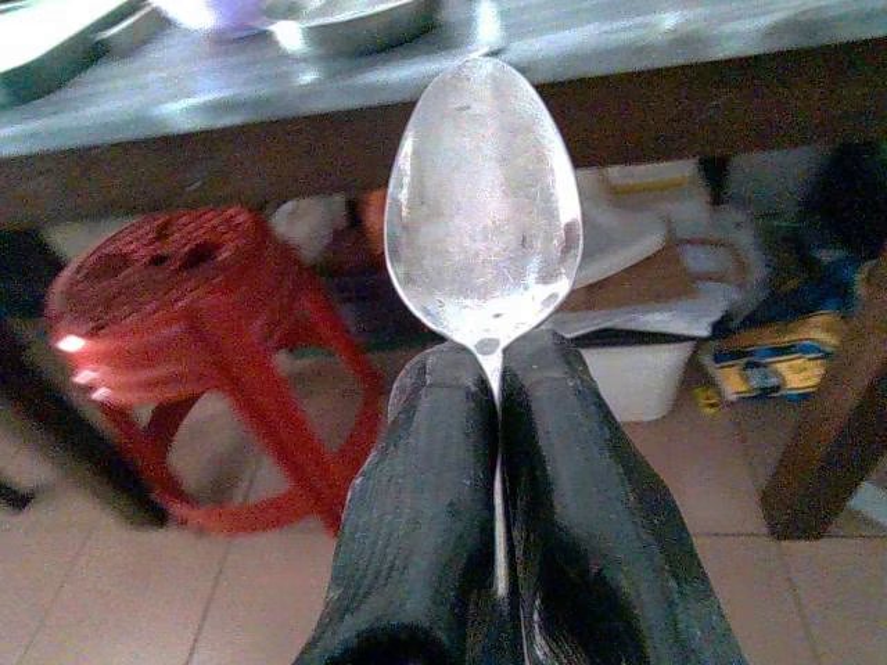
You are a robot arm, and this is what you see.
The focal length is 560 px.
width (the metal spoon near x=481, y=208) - 0.046 meters.
